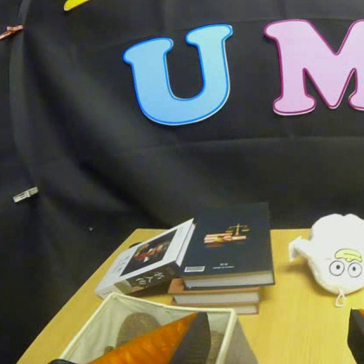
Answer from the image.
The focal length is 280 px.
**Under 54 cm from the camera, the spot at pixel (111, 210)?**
no

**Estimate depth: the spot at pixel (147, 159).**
roughly 89.0 cm

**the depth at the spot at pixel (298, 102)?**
roughly 68.6 cm

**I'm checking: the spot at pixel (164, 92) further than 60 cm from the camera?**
yes

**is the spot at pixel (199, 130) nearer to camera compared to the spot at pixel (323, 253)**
no

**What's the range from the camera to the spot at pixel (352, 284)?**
roughly 39.8 cm

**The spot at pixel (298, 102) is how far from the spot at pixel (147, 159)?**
roughly 48.3 cm

